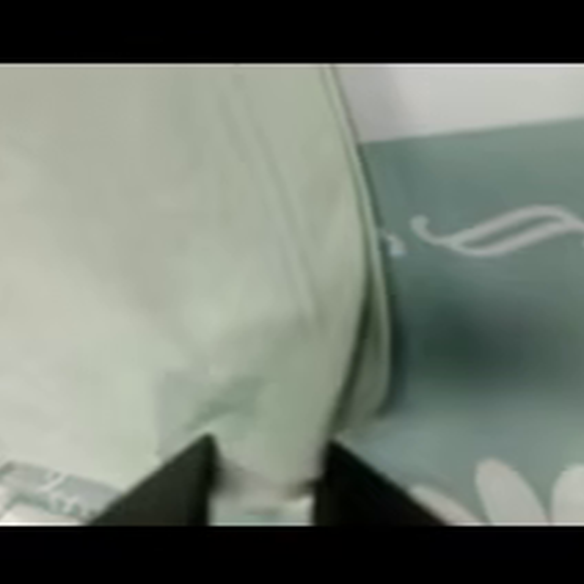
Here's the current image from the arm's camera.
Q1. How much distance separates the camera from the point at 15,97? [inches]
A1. around 6.2 inches

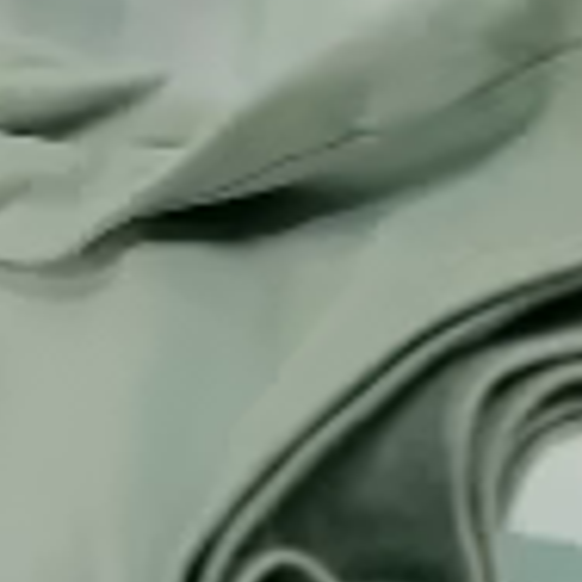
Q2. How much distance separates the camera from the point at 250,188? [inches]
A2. around 16.3 inches

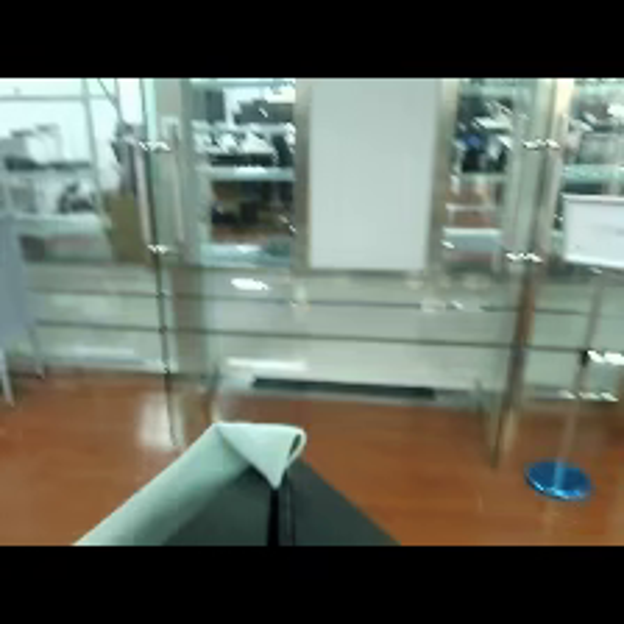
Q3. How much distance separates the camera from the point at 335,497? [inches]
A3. around 6.2 inches

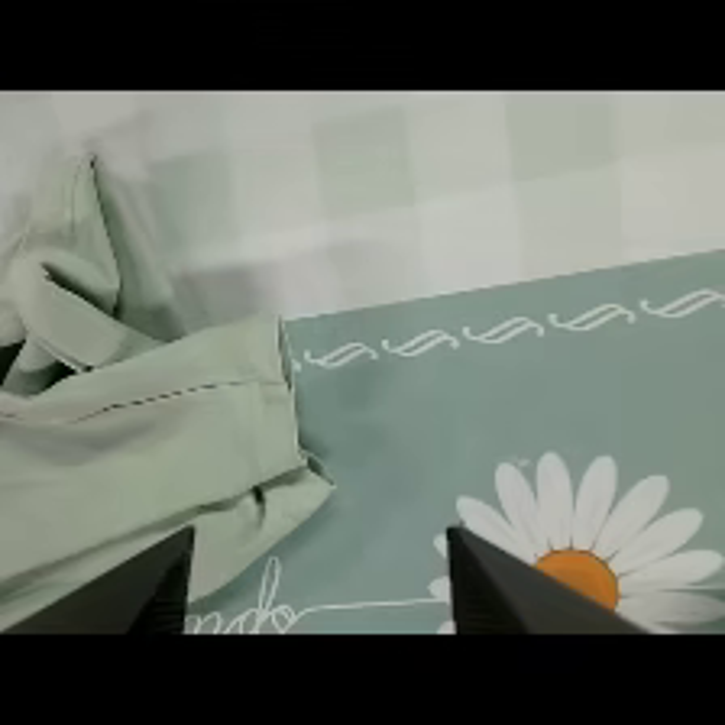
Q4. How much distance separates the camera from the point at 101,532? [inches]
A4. around 14.6 inches

